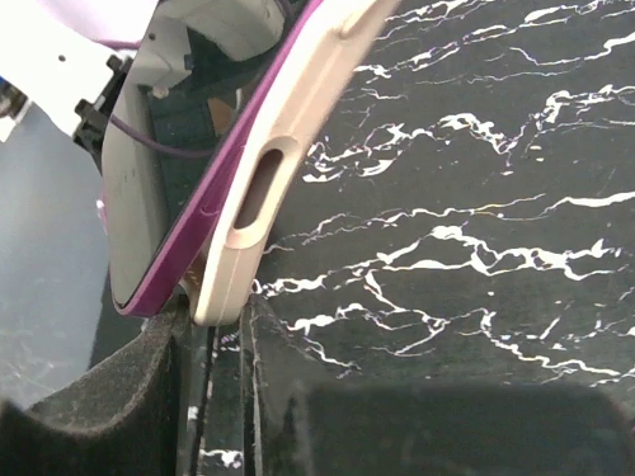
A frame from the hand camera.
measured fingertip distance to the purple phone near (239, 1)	7.9 centimetres
